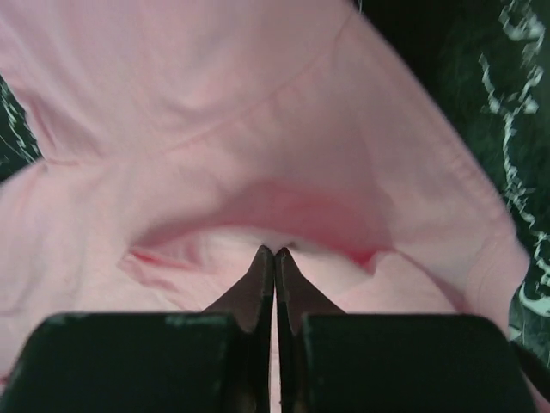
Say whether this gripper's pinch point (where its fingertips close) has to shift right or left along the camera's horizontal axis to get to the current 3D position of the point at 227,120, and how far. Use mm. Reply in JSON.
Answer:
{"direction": "left", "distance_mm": 27}

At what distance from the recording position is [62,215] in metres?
0.27

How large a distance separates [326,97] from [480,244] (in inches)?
4.46

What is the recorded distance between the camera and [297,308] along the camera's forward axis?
0.08 metres

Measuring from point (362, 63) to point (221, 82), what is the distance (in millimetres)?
73

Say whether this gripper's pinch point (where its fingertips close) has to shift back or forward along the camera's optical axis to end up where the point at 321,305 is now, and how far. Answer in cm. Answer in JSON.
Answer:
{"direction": "back", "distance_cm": 6.6}

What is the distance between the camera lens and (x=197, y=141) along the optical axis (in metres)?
0.20

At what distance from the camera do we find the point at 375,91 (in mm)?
160

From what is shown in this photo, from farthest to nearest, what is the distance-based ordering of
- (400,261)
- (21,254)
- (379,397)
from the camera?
(21,254), (400,261), (379,397)

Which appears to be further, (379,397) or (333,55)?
(333,55)

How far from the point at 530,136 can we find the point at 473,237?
0.184ft

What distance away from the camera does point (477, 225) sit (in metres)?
0.17

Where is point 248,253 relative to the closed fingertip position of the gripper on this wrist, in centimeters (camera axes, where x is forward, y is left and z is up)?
(7.8, 1.8, -1.0)

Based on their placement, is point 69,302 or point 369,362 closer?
point 369,362

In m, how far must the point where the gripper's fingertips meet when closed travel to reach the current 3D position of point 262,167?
0.07

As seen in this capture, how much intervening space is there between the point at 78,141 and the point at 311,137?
0.528 feet

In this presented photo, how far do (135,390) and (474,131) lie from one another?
17.3cm

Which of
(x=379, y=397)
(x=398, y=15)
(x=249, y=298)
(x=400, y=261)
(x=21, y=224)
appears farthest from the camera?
(x=21, y=224)

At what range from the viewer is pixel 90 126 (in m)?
0.22

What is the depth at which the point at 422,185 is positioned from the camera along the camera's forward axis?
0.17 meters

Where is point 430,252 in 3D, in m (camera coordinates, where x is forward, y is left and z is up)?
(0.192, -0.087, -0.024)

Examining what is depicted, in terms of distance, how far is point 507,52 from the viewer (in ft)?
0.46

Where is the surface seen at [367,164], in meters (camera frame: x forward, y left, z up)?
(0.178, -0.047, 0.024)

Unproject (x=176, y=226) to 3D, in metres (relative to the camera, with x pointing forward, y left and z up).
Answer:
(0.239, 0.072, -0.012)

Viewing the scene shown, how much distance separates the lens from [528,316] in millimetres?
195

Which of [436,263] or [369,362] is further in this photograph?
[436,263]

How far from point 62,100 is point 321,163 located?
171mm
